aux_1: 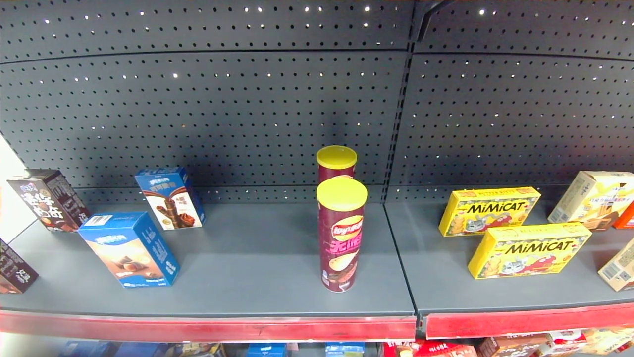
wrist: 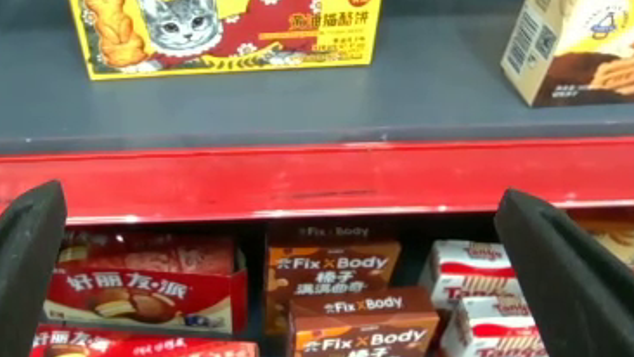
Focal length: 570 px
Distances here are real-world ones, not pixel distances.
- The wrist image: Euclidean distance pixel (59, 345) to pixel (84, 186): 28.6 centimeters
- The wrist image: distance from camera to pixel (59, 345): 51.3 centimeters
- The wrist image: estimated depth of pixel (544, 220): 11.7 centimeters
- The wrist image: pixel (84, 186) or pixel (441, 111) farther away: Pixel (441, 111)
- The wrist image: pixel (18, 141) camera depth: 29.7 centimeters
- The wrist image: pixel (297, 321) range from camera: 60.8 centimeters
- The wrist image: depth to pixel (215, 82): 35.9 centimeters
